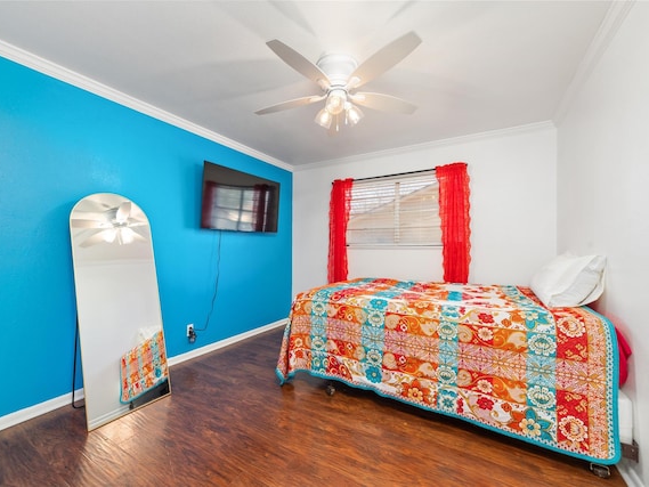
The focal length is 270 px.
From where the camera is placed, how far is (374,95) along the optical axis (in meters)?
1.82

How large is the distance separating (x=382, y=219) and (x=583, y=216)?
1995 mm

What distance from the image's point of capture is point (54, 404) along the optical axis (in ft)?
6.27

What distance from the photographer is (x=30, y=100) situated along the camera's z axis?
6.02 feet

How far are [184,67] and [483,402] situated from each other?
2986 millimetres

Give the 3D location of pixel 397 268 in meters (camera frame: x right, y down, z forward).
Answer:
(0.95, 0.33, 3.61)

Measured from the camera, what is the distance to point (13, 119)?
1.76m

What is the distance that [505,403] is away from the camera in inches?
63.4

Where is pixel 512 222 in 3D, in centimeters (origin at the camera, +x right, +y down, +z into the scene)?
(206, -22, 303)

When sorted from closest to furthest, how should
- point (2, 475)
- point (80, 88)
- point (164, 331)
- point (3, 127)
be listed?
point (2, 475) < point (3, 127) < point (80, 88) < point (164, 331)

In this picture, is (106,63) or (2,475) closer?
(2,475)

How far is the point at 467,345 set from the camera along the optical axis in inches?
67.6

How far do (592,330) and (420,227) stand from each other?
2130 millimetres

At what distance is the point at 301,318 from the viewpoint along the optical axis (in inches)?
90.1

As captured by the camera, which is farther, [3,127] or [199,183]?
[199,183]

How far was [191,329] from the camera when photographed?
2815 mm

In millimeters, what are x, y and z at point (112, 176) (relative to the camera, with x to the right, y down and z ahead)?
(-1786, -565, 2268)

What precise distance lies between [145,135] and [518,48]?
2994 millimetres

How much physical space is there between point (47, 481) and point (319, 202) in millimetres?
3607

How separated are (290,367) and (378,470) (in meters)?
1.02

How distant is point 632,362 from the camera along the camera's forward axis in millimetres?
1394

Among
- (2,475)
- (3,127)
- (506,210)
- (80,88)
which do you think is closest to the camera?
(2,475)

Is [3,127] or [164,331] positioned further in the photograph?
[164,331]
